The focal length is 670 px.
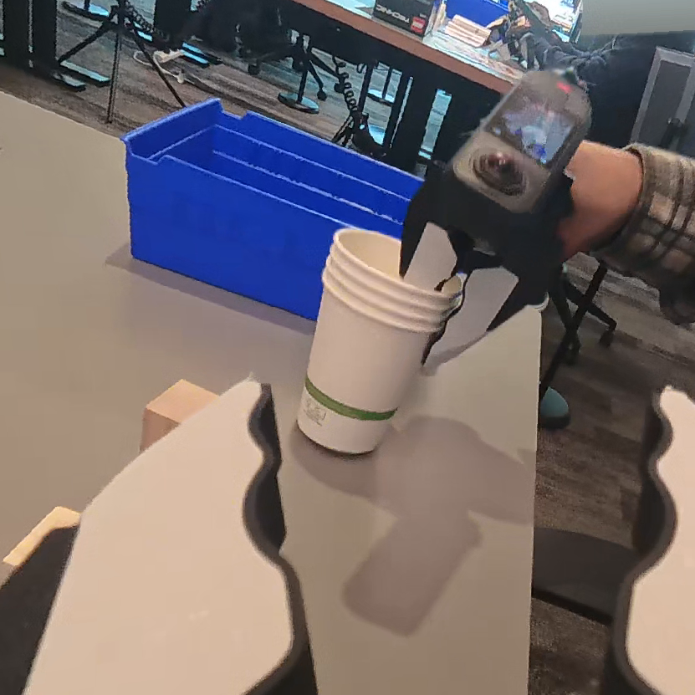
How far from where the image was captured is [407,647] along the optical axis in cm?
35.3

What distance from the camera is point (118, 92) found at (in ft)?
11.477

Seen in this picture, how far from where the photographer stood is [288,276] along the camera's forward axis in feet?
2.041

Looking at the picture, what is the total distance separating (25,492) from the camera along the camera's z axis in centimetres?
39.5

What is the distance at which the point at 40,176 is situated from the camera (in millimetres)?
743

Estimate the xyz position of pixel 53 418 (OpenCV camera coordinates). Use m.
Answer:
(-0.172, 0.049, 0.450)

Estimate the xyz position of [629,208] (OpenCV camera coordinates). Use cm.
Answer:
(18.3, -8.6, 41.8)

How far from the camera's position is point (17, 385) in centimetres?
46.9

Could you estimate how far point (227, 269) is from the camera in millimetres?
635

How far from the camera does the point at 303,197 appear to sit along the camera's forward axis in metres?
0.781

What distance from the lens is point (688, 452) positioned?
96 mm

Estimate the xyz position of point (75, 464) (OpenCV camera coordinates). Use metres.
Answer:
(-0.151, 0.073, 0.421)
